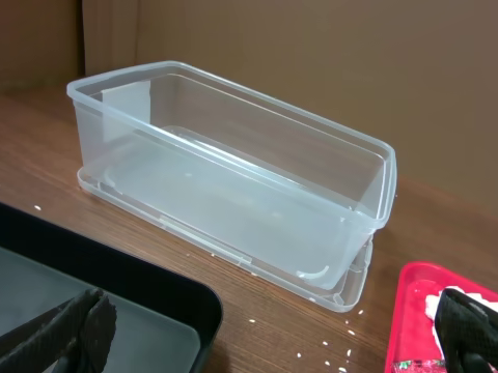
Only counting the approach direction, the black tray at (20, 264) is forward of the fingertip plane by 14.1 centimeters.
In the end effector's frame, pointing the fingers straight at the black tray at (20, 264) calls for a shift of 20.4 centimeters to the left and 10.0 centimeters down.
